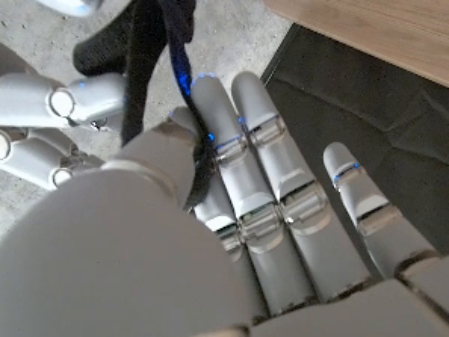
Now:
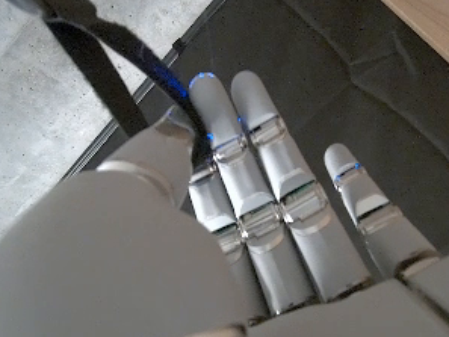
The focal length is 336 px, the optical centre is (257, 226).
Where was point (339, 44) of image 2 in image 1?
[370, 116]
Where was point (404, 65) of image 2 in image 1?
[443, 119]
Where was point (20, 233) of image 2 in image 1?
on the gripper
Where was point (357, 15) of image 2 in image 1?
[382, 87]
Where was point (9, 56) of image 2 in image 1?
hidden
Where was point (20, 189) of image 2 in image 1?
hidden
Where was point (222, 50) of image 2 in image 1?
hidden
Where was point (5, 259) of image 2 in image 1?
on the gripper
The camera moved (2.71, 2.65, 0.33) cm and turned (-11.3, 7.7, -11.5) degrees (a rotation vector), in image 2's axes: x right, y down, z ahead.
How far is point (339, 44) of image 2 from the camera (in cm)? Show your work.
Same point in image 1: (370, 116)
Lens distortion: small, but non-square pixels can throw off triangulation
Estimated depth ~ 59.2 cm
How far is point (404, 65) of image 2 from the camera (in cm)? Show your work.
Same point in image 1: (443, 119)
Lens distortion: small, but non-square pixels can throw off triangulation
Estimated depth ~ 52.7 cm
